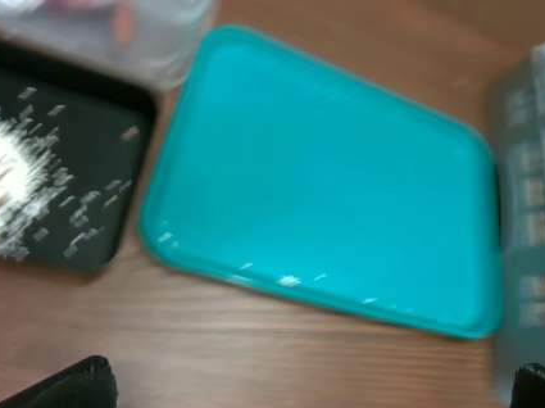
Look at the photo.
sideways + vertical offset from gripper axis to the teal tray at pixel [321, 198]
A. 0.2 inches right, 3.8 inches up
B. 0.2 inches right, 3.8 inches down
B
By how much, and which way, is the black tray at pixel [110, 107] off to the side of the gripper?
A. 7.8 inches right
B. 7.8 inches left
B
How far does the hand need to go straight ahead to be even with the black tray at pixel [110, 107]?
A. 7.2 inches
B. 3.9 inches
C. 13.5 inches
C
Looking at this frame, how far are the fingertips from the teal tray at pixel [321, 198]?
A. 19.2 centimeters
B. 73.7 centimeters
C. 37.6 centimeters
C
